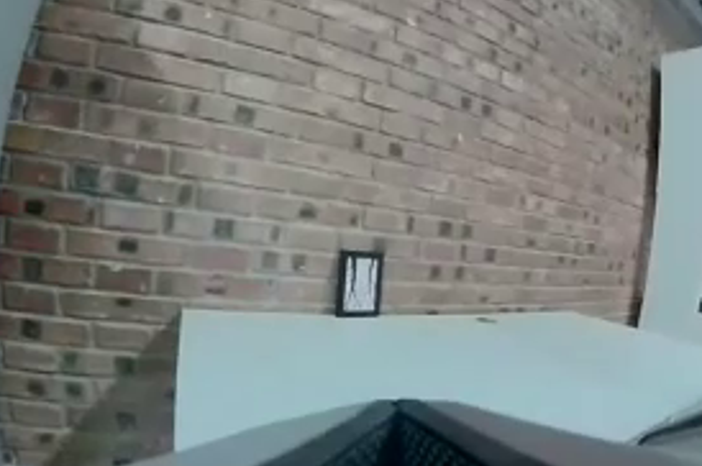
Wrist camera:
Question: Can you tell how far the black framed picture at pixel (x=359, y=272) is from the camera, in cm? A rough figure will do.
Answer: Roughly 88 cm.

